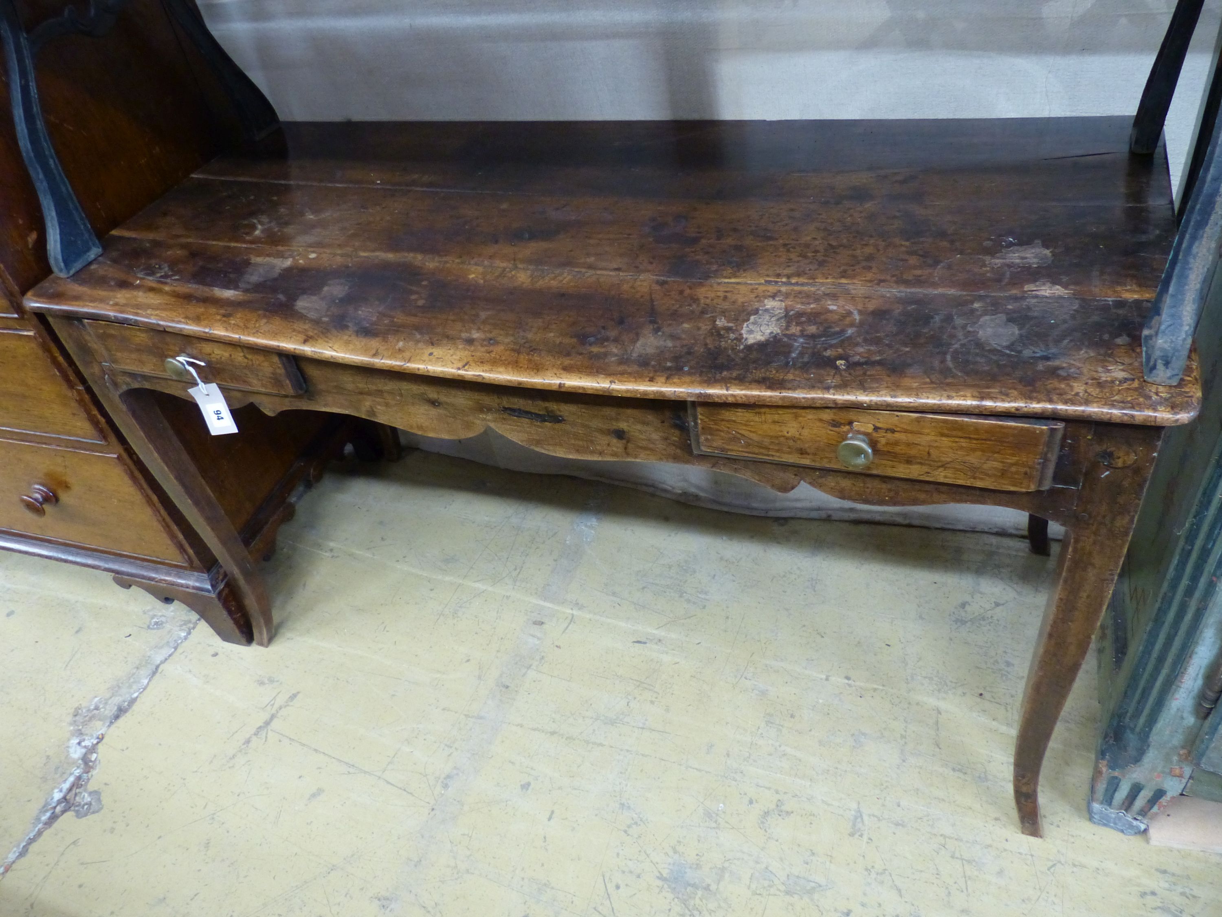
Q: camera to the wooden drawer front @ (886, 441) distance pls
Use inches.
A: Depth: 56 inches.
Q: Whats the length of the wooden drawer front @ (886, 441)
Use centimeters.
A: It's about 45 centimeters long.
